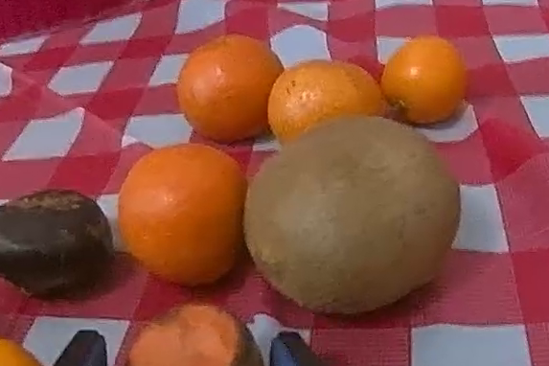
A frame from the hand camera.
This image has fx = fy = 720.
Quick check: the kiwi at 353,214 wider than 23 mm? (yes/no)
Answer:
Yes
How far away does the kiwi at 353,214 sit from the point where this was shot, in mm? Leave out the unit.
Answer:
164
Between the kiwi at 353,214 and the small orange at 183,196, how far is it, in mm? Leave out the unit.
Answer:
46
